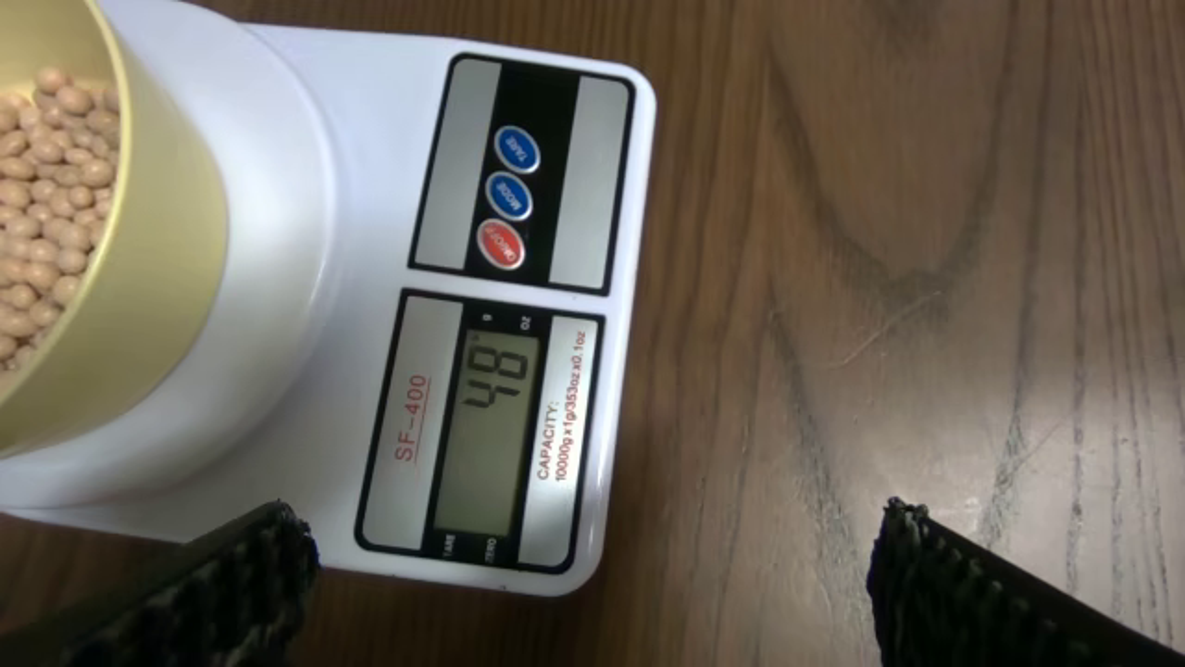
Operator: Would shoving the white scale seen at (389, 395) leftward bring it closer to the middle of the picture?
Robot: no
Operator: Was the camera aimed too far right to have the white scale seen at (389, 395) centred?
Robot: yes
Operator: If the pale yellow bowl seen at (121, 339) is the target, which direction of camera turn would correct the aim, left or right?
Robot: left
